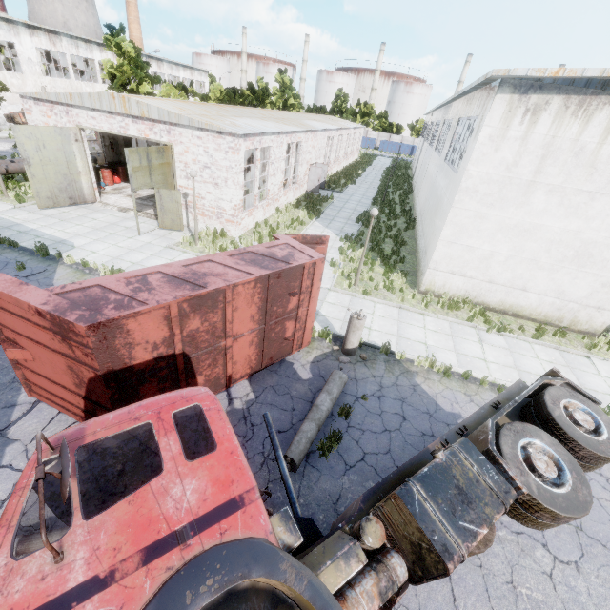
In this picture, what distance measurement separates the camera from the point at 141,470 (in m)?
4.77

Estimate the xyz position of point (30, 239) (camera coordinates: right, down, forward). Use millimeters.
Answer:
(-12016, -2853, 13328)

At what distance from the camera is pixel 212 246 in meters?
14.6

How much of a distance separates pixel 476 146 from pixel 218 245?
1137 centimetres

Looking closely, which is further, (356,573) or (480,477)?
(480,477)

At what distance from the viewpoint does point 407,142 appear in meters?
75.6

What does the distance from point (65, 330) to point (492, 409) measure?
7566 millimetres

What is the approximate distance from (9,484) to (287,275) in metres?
6.61

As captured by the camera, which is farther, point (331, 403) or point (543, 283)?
point (543, 283)

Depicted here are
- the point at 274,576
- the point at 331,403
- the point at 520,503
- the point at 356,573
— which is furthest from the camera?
the point at 331,403

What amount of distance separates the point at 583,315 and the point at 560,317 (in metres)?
0.75

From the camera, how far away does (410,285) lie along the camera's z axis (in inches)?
572

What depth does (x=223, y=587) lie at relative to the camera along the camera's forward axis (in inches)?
98.5

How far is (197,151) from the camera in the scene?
14.8m

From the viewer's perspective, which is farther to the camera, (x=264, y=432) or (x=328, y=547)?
(x=264, y=432)

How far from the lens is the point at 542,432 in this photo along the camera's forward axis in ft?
15.3

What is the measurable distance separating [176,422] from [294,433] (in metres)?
3.48

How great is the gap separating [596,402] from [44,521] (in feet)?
25.8

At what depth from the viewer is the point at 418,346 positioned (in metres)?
10.6

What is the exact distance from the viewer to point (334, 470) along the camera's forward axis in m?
6.54

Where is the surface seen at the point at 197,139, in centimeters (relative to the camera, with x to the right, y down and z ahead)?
(-511, -789, 1455)

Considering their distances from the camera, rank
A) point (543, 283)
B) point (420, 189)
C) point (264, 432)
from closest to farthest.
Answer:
1. point (264, 432)
2. point (543, 283)
3. point (420, 189)

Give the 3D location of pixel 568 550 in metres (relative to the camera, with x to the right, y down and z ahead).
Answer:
(5.05, 4.70, 5.84)
